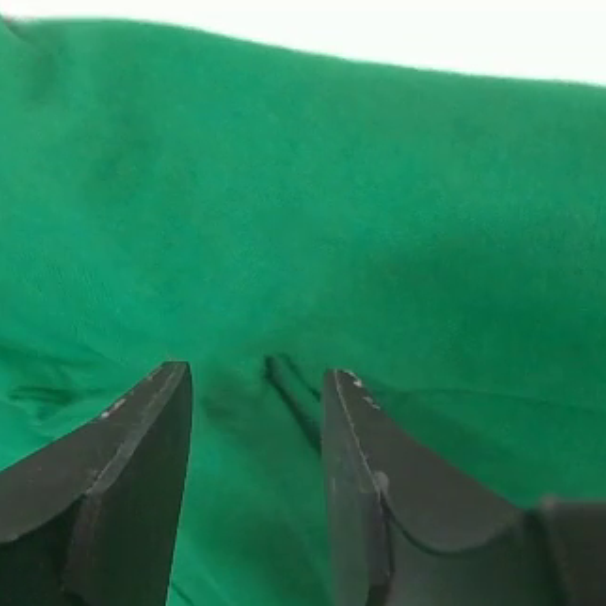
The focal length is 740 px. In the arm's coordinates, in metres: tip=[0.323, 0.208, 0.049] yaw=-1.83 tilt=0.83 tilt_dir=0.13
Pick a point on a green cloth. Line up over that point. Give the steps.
Green cloth: at (433, 204)
Where the gripper would land: (294, 367)
Error right in the image ≈ 0.032 m
Error up in the image ≈ 0.038 m
Image right, in the arm's axes = (cos(yaw), sin(yaw)) = (cos(-1.83), sin(-1.83)) = (-0.256, -0.967)
Image up, in the arm's axes = (-sin(yaw), cos(yaw)) = (0.967, -0.256)
Move = error right × image right + error up × image up = 0.032 × (-0.256, -0.967) + 0.038 × (0.967, -0.256) = (0.029, -0.041) m
Target = tip + move = (0.323, 0.208) + (0.029, -0.041) = (0.352, 0.167) m
Distance to move = √(0.029² + (-0.041)²) = 0.050 m
Lined up already (within 0.02 m)? 0.050 ≥ 0.02, so no
